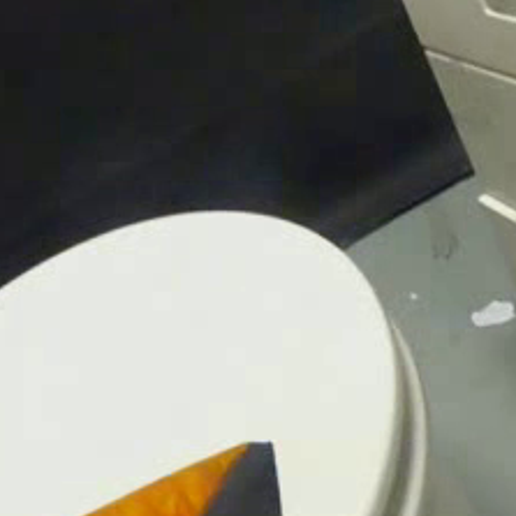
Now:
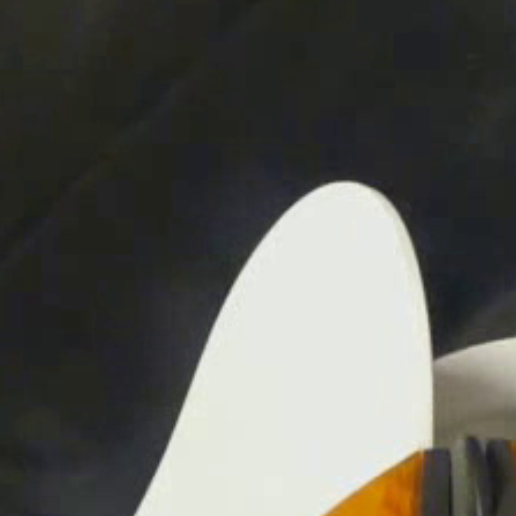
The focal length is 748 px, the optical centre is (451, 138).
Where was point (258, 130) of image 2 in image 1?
[71, 0]
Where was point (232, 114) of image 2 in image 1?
out of view
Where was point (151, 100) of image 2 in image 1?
out of view
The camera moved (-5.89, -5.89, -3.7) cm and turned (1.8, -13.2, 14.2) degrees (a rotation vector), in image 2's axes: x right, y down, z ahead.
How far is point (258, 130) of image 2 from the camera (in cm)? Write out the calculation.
Same point in image 1: (71, 0)
Lens distortion: too large to triangulate
Depth ≈ 121.3 cm
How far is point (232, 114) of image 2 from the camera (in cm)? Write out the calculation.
Same point in image 1: out of view, so can't triangulate
Depth ≈ 118.1 cm
